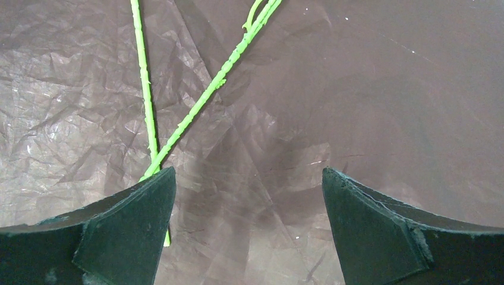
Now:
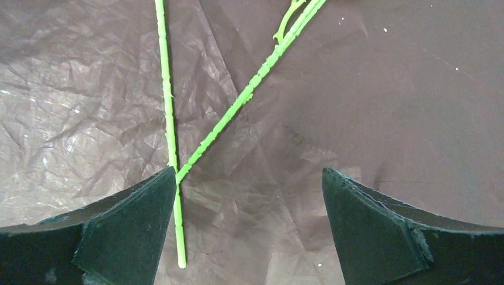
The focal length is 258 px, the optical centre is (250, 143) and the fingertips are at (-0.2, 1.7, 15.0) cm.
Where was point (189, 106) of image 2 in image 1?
[167, 92]
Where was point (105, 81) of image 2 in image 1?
[85, 71]
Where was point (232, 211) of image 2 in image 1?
[211, 190]
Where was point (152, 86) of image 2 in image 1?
[131, 75]
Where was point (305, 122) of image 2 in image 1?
[276, 103]
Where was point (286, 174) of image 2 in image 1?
[261, 153]
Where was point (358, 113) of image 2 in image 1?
[325, 93]
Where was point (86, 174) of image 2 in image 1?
[69, 160]
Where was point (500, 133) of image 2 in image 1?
[455, 108]
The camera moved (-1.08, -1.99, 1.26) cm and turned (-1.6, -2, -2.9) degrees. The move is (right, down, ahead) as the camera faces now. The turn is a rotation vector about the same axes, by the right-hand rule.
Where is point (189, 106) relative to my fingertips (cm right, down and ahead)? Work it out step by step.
Match in image 1: (167, 92)
Lens distortion: small
Without the rotation = (167, 92) rotated by (1.6, 2, 2.9) degrees = (179, 81)
Disparity in y = 81 - 106 = -25 px
Pixels from centre = 81 - 143 = -62 px
Depth = (focal length * move down - pixels from centre * move ahead) / disparity = (258 * (-1.99) - (-62) * 1.26) / (-25) = (-513.42 - (-78.12)) / (-25) = -435.3 / (-25) = 17.4 cm
Right of the camera = (x - centre x) * depth / focal length = (189 - 250) * 17.4 / 258 = -4.1 cm
Down from the camera = (y - centre y) * depth / focal length = (106 - 143) * 17.4 / 258 = -2.5 cm
Offset = (right, down, depth) - fingertips = (-4.1, -2.5, 17.4) - (-0.2, 1.7, 15.0) = (-3.9, -4.2, 2.4) cm
Would the fingertips close on that exact spot? no
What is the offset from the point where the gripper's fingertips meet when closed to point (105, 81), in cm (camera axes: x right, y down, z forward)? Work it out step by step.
Match in image 1: (85, 71)
Lens distortion: small
Without the rotation = (85, 71) rotated by (1.6, 2, 2.9) degrees = (100, 57)
Disparity in y = 57 - 81 = -24 px
Pixels from centre = 57 - 143 = -86 px
Depth = (focal length * move down - pixels from centre * move ahead) / disparity = (258 * (-1.99) - (-86) * 1.26) / (-24) = (-513.42 - (-108.36)) / (-24) = -405.06 / (-24) = 16.9 cm
Right of the camera = (x - centre x) * depth / focal length = (105 - 250) * 16.9 / 258 = -9.5 cm
Down from the camera = (y - centre y) * depth / focal length = (81 - 143) * 16.9 / 258 = -4.1 cm
Offset = (right, down, depth) - fingertips = (-9.5, -4.1, 16.9) - (-0.2, 1.7, 15.0) = (-9.3, -5.8, 1.9) cm
Would the fingertips close on that exact spot? no
